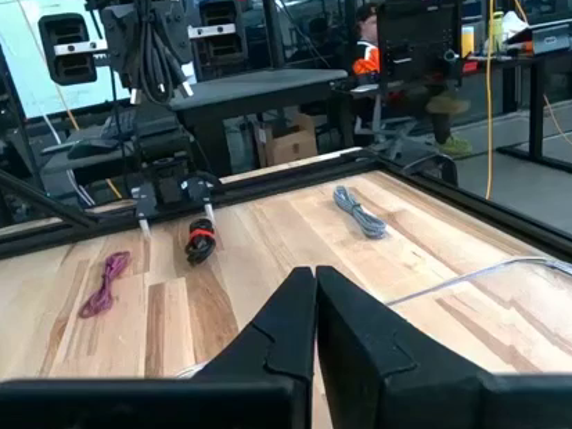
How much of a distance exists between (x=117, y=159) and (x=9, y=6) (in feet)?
7.430

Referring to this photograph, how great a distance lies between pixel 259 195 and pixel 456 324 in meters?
0.440

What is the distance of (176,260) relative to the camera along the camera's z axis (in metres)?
0.580

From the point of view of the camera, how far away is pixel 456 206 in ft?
1.944

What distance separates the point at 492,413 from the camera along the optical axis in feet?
0.118

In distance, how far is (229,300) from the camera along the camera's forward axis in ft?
1.540

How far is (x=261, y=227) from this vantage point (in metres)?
0.633

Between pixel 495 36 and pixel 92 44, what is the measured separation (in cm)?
279.5

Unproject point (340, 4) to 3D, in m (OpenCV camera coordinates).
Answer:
(0.414, -1.617, 3.418)

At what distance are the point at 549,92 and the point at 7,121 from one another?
186.71 inches

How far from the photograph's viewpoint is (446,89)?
7.947ft

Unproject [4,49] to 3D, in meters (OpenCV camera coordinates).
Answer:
(-1.709, -1.005, 2.632)

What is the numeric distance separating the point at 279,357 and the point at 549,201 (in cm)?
282.5

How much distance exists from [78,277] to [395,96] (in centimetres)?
213.4

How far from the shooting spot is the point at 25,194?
0.666 meters

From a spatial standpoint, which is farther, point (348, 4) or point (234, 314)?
point (348, 4)

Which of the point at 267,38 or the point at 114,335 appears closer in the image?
the point at 114,335

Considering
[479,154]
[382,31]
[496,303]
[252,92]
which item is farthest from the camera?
[479,154]

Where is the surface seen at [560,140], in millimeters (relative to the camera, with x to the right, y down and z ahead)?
(2030, -550, 3336)

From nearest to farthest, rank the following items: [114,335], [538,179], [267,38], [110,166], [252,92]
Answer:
[114,335]
[110,166]
[252,92]
[267,38]
[538,179]

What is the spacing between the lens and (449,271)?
456 millimetres

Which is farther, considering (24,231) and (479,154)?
(479,154)

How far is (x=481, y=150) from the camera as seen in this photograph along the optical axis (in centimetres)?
336.4
